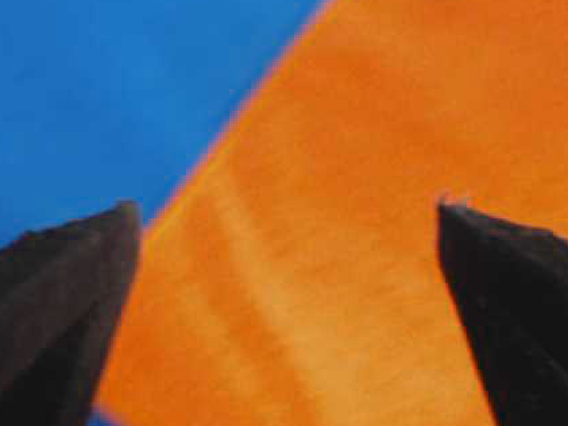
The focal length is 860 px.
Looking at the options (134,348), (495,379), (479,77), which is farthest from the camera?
(479,77)

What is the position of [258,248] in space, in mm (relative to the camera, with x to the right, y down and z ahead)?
(-9, 13, 306)

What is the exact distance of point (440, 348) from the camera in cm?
29.3

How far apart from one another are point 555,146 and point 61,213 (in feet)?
0.626

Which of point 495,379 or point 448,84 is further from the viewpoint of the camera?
point 448,84

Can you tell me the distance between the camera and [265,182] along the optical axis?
1.052ft

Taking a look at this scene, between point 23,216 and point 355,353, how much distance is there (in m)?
0.126

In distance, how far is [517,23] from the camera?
37.2 centimetres

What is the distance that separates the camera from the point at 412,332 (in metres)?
0.295

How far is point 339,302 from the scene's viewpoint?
0.978 feet

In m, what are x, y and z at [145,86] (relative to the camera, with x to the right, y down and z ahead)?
(-0.055, -0.050, 0.337)

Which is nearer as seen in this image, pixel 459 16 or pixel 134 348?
pixel 134 348

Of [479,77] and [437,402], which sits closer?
[437,402]

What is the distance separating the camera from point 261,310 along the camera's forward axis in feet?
0.964

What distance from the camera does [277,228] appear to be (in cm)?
31.1

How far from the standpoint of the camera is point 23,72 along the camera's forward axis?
0.336m

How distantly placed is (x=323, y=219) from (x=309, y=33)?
0.296 feet

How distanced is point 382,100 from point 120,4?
11.7cm

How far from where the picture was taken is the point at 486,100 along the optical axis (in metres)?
0.349

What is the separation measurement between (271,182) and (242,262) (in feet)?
0.117

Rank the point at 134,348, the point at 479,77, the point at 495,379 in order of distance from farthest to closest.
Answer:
1. the point at 479,77
2. the point at 134,348
3. the point at 495,379

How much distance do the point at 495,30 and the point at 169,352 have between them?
199 millimetres

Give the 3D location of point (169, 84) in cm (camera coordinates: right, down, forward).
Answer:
(-4.6, -5.1, 33.9)
